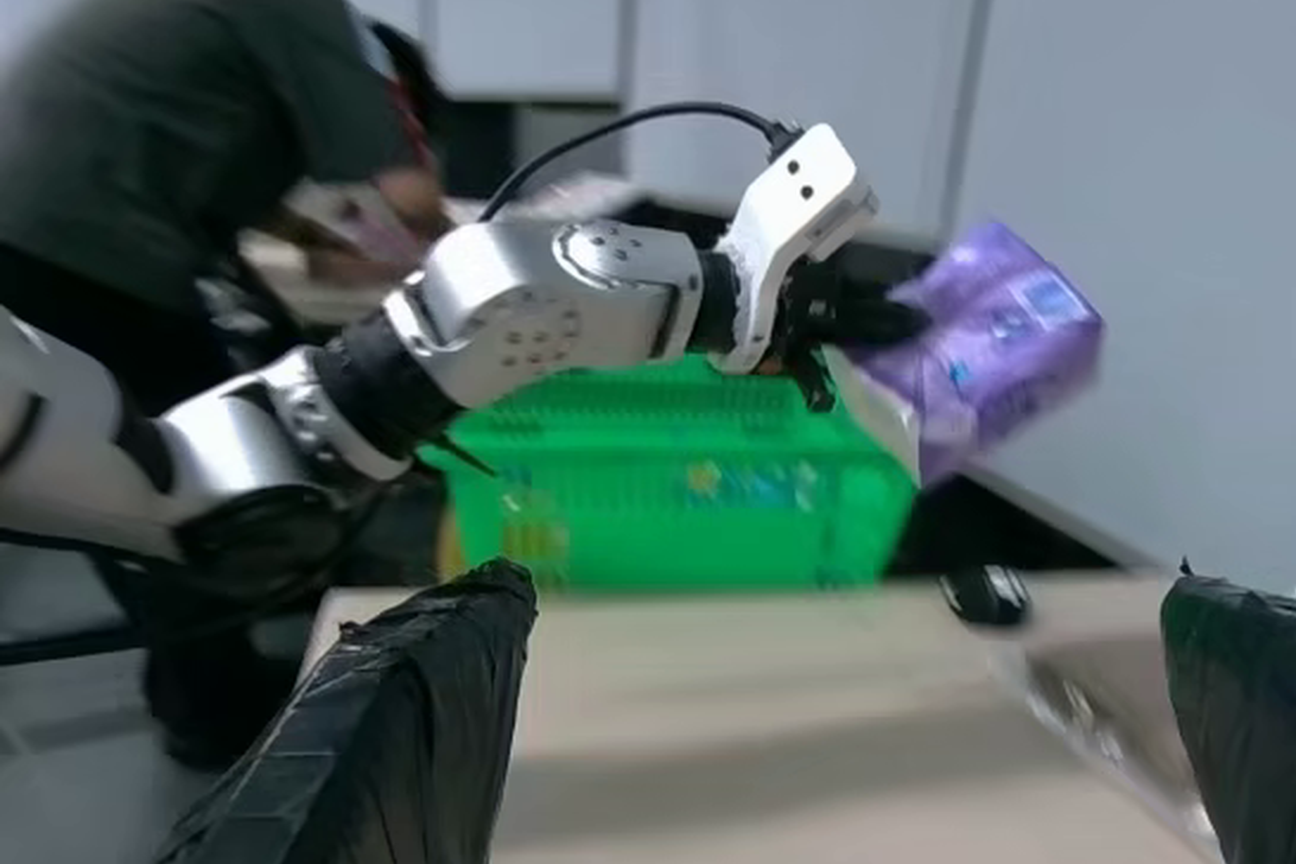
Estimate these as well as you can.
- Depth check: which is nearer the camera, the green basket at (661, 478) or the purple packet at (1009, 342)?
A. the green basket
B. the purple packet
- B
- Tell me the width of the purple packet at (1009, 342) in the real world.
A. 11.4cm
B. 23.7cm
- A
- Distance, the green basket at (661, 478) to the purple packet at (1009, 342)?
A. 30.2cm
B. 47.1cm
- A
